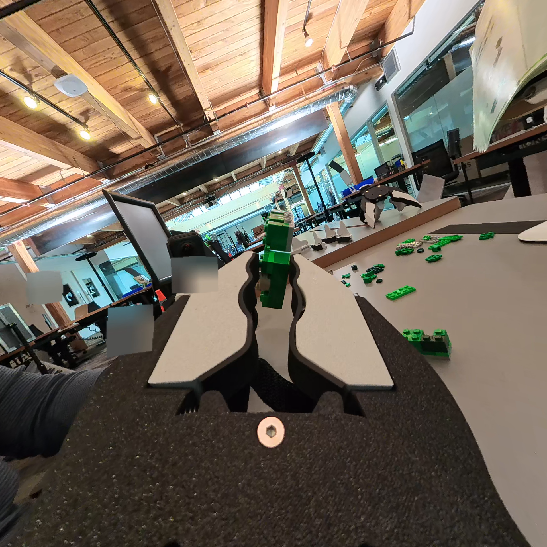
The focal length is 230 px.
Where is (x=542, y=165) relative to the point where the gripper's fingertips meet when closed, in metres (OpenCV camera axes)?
(2.096, -0.832, 1.648)

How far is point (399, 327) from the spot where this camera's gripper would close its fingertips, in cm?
17.0

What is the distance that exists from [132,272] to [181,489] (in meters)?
5.475

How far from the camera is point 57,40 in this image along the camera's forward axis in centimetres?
237.5

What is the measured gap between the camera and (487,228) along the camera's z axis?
390 mm

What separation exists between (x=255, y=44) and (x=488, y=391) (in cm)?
487.7

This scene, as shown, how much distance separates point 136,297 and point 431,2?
6723mm

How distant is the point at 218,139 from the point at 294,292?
206.98 inches

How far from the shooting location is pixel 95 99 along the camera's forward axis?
9.005 feet

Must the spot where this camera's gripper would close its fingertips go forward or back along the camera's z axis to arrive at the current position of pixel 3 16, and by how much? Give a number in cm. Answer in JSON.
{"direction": "forward", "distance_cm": 143.4}

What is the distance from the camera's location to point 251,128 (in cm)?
443.8

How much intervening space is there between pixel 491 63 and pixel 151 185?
5.709m

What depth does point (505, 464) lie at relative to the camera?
0.351ft

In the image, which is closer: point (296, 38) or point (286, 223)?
point (286, 223)

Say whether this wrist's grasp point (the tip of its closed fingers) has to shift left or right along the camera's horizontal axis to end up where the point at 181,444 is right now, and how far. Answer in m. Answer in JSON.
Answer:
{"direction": "left", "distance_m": 0.019}

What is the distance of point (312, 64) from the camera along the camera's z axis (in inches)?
176.59

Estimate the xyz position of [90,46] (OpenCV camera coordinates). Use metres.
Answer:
(-2.039, -2.528, 2.557)

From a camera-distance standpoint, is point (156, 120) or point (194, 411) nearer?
point (194, 411)

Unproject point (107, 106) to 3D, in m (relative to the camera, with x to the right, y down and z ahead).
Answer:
(-2.146, -2.161, 2.968)

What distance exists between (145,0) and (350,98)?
3803 mm

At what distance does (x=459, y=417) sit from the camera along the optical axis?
0.056m

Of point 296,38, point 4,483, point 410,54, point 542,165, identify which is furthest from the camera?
point 410,54

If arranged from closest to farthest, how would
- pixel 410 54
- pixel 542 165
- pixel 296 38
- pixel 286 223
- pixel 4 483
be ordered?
pixel 286 223, pixel 4 483, pixel 542 165, pixel 296 38, pixel 410 54

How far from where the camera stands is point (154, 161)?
472.6 cm

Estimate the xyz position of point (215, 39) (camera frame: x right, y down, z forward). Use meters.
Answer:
(-0.786, -3.154, 3.096)

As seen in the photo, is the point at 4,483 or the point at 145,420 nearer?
the point at 145,420

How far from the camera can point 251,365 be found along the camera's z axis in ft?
0.248
